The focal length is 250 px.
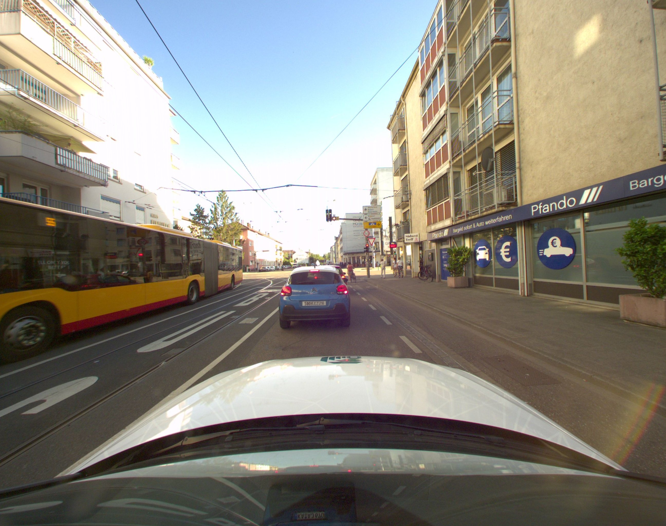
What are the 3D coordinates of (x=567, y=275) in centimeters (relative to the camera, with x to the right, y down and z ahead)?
(640, 39, 694)

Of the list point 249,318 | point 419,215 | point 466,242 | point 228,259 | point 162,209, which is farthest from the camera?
point 162,209

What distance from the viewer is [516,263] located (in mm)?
8811

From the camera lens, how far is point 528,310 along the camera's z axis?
6194 mm

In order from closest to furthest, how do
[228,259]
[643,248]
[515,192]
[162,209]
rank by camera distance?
[643,248]
[515,192]
[228,259]
[162,209]

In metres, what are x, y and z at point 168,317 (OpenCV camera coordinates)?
(-5.17, 1.68, 7.62)

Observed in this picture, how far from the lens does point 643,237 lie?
443cm

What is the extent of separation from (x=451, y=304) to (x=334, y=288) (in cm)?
401

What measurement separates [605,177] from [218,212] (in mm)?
62241

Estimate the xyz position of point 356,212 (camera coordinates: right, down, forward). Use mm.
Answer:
(5547, -14353, 74256)

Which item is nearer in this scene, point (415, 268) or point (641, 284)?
point (641, 284)

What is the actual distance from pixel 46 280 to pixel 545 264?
1243 cm

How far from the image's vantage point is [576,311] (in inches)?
224

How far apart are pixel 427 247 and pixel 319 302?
12550 mm

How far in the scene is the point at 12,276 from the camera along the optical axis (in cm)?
417

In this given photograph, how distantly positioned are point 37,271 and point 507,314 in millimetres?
10264

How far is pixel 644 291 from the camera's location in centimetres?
466

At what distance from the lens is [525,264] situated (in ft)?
26.8

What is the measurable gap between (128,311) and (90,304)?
46.9 inches

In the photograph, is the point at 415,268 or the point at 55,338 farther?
the point at 415,268

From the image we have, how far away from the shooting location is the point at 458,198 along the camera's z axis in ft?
36.7

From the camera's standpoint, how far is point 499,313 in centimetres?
612

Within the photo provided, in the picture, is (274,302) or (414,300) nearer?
(414,300)
